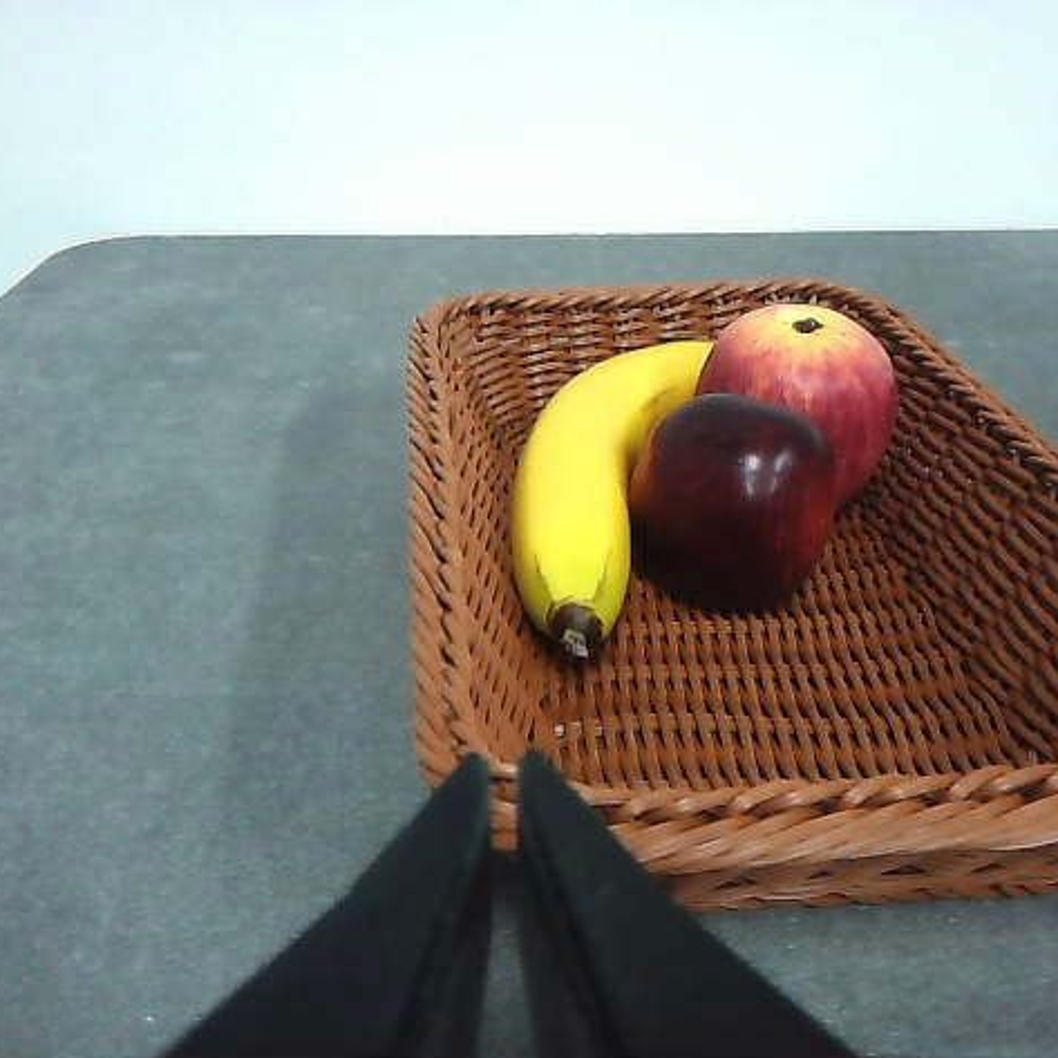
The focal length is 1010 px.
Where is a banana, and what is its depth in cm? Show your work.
Pixel: (582, 495)
Edge pixels: (520, 457), (627, 494)
Size in pixels = sqrt((627 - 520)**2 + (494 - 457)**2) = 113 px
Actual size ~ 3.8 cm
Distance from the camera = focal length * actual size / size in pixels = 1010 * 3.8 / 113 = 34.0 cm
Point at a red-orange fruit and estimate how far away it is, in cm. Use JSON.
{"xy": [806, 376], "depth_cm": 33.1}
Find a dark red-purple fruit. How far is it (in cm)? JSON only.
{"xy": [734, 499], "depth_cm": 29.5}
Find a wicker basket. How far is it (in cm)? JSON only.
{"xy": [980, 674], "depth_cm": 29.4}
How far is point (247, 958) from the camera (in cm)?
23.1
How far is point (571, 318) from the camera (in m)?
0.42
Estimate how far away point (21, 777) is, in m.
0.28
